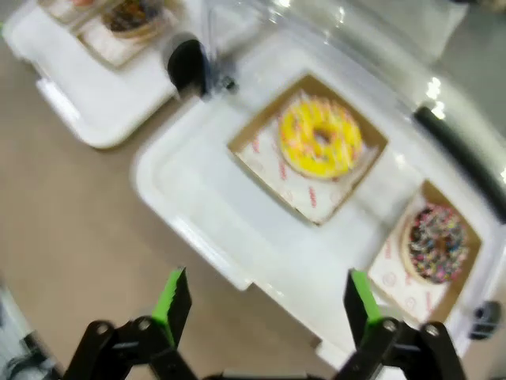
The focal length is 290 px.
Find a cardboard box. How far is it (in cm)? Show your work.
Pixel: (308, 85)
Edges: (265, 108), (354, 188)
Size in pixels = √((354 - 265)² + (188 - 108)²) = 120 px
True size ≈ 13.5 cm
Distance from the camera = focal length × true size / size in pixels = 290 × 13.5 / 120 = 32.6 cm
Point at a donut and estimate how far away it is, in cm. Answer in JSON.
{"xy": [320, 138], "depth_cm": 31.1}
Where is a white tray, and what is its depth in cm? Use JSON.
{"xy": [190, 181], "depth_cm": 31.3}
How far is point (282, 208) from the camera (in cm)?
31.4
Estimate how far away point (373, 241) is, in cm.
31.1
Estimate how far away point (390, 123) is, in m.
0.348
